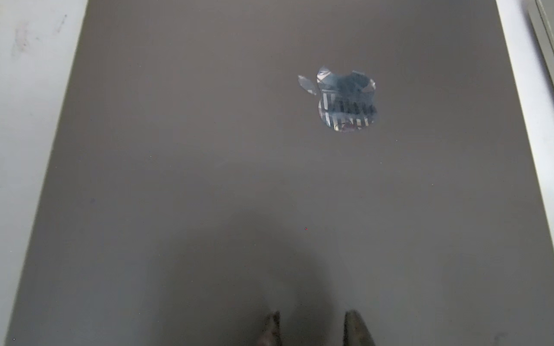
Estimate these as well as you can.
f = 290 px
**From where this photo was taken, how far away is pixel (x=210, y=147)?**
111 mm

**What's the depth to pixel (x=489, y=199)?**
127 mm

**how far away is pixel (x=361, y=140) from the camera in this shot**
122 mm

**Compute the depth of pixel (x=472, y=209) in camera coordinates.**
125 mm

